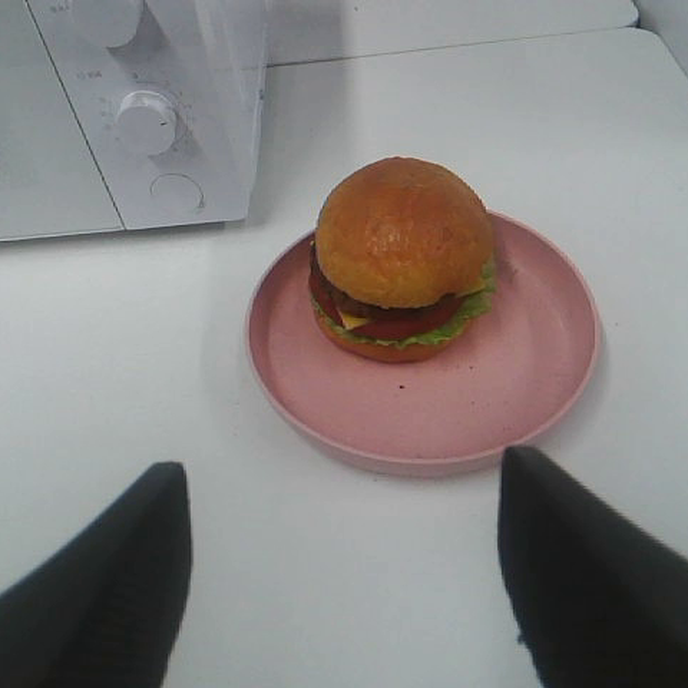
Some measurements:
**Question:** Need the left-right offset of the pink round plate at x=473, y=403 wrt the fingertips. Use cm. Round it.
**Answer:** About 8cm to the right.

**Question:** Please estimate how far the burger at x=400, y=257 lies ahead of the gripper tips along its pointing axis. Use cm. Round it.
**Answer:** 27cm along the approach axis.

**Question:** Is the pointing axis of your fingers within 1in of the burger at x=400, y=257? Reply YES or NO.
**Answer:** NO

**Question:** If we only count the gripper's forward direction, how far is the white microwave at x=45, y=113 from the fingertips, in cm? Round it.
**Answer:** About 38cm.

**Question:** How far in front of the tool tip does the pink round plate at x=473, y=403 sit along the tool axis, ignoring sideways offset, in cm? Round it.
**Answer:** Approximately 27cm.

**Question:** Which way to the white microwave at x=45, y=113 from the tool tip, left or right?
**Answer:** The answer is left.

